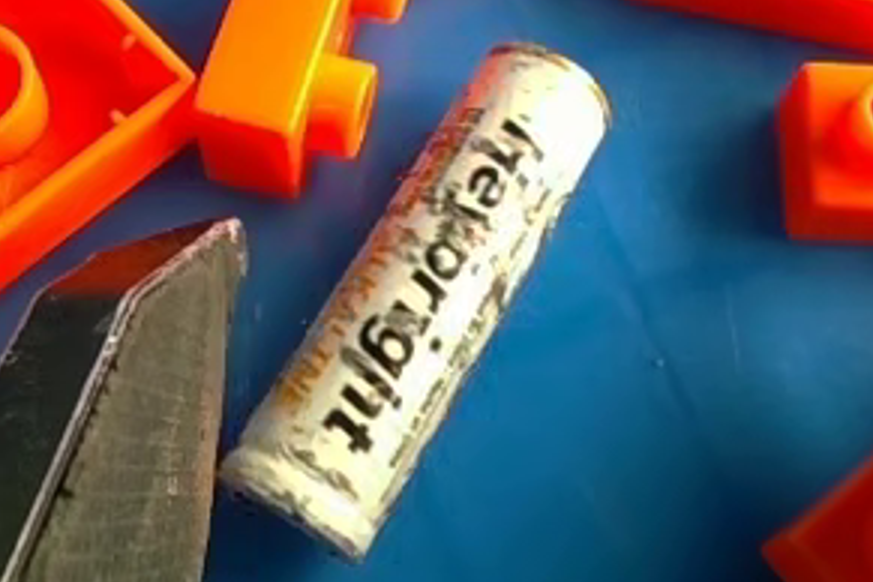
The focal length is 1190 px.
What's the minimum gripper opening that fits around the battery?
1.4 centimeters

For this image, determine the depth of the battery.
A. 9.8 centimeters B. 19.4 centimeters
A

